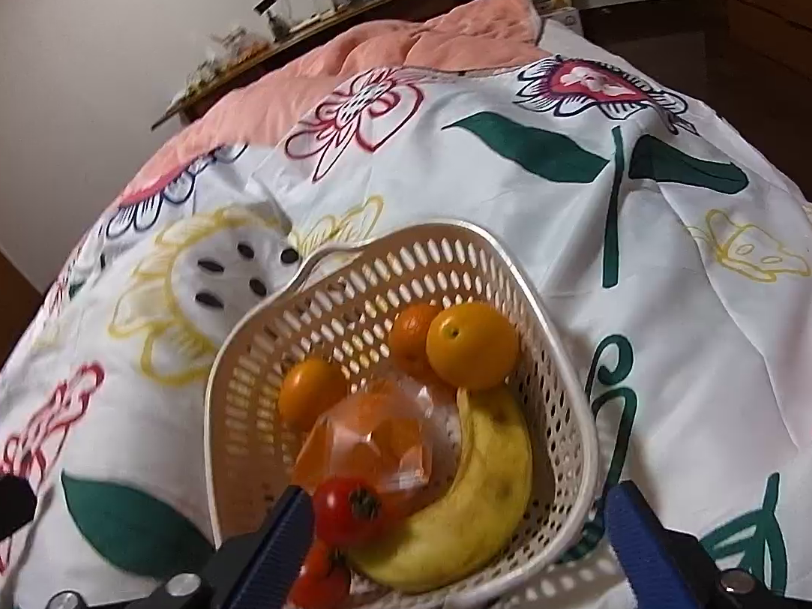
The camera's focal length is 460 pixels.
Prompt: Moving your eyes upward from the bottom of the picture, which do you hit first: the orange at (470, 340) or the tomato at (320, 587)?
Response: the tomato

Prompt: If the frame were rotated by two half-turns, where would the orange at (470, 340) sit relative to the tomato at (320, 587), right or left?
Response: right

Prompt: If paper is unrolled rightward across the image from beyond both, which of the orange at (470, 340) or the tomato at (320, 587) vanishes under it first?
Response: the tomato

